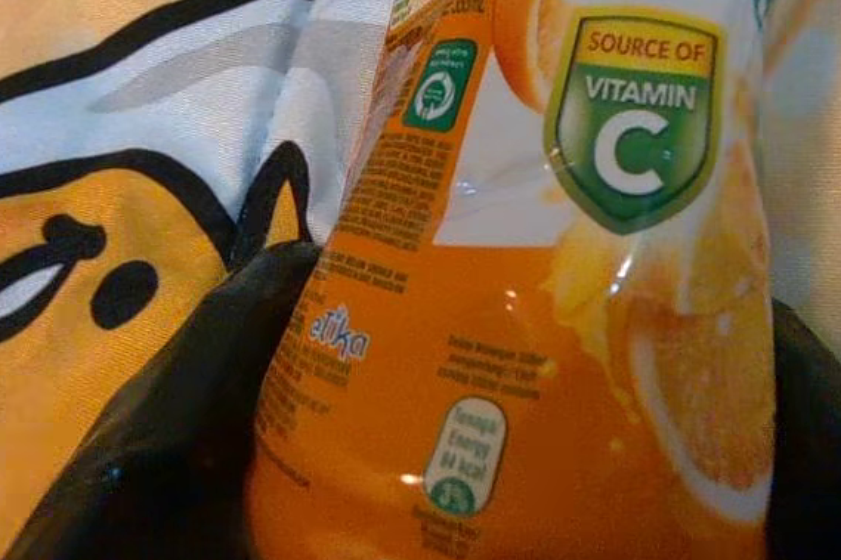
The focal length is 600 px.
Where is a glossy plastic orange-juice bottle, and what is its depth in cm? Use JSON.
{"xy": [552, 240], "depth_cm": 5.8}
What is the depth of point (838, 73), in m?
0.09
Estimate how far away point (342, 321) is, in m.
0.06
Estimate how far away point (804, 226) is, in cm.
8.9
